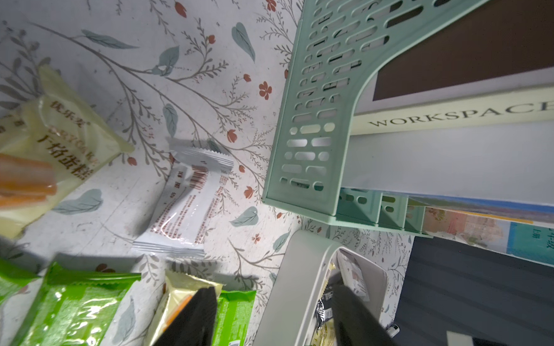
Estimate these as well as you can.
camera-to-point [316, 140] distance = 19.2 centimetres
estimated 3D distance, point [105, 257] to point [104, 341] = 5.7 centimetres
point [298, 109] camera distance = 22.0 centimetres
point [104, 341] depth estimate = 14.2 centimetres
